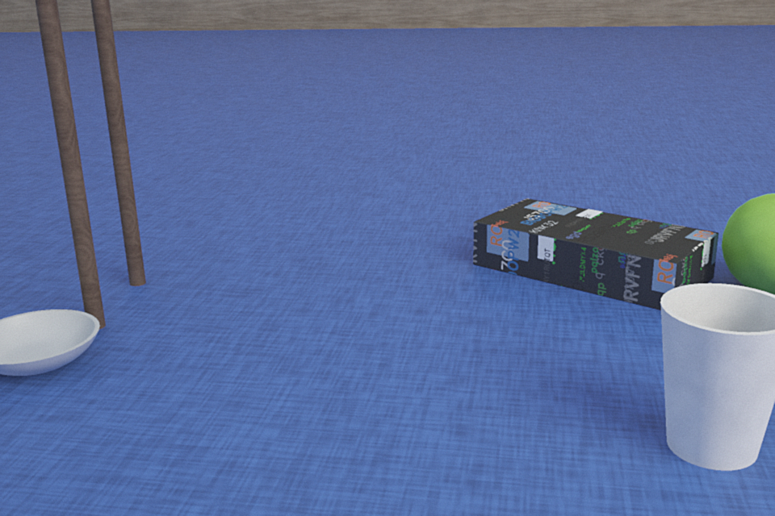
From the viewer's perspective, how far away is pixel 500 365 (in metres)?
0.561

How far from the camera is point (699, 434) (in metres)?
0.439

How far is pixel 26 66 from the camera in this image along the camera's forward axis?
2.231 meters

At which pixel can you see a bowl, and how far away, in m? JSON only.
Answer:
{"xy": [43, 340], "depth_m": 0.604}

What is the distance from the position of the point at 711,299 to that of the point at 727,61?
5.625 feet

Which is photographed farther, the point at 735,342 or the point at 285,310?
the point at 285,310

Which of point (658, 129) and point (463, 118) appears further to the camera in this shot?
point (463, 118)

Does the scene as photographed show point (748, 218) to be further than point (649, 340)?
Yes

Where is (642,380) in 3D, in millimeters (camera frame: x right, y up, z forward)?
(162, -78, 536)

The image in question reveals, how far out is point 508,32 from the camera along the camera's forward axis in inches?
111.03

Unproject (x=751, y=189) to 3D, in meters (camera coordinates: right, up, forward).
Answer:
(0.409, 0.077, 0.947)

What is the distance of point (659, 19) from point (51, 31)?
8.889ft

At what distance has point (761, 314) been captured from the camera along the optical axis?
45.4 centimetres

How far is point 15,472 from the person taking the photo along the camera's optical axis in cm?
45.7

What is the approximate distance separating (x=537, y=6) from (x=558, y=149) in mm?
1971

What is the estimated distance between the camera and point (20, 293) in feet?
2.309

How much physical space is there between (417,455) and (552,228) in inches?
11.81

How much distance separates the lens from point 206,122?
1.415m
